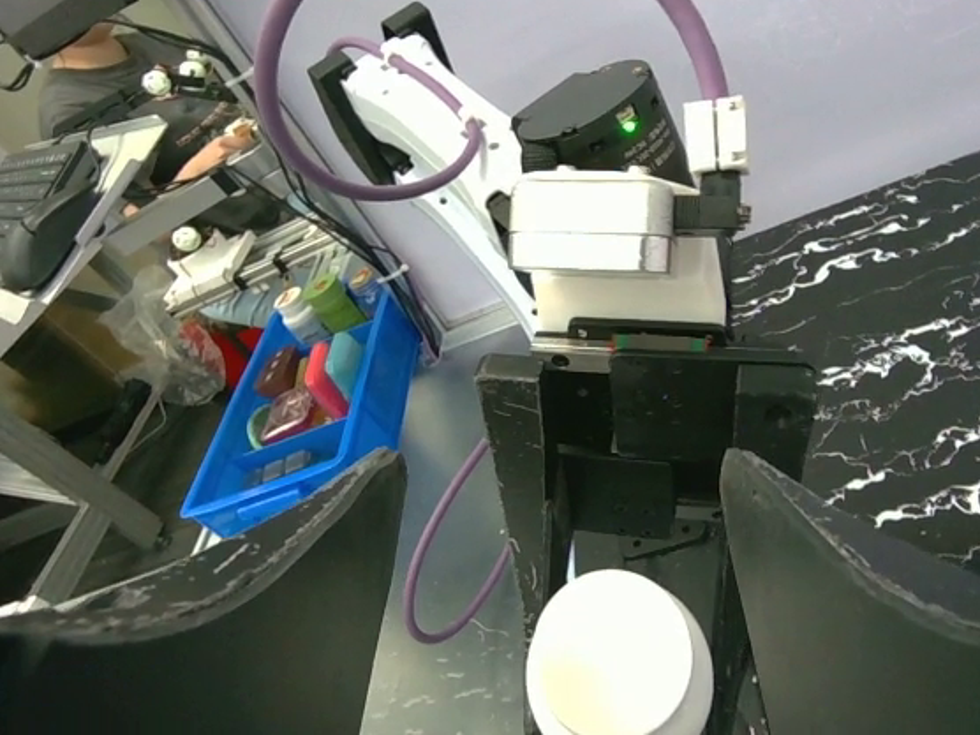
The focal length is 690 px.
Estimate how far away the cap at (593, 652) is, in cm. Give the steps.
Physical size ≈ 4.4 cm
Endpoints: (529, 652), (709, 652)
Apparent size = 709 − 529 = 180 px
Distance = focal length × physical size ÷ apparent size = 690 × 4.4 ÷ 180 = 16.9 cm
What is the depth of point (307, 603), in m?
0.084
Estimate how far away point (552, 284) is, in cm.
22.1
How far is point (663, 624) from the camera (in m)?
0.163
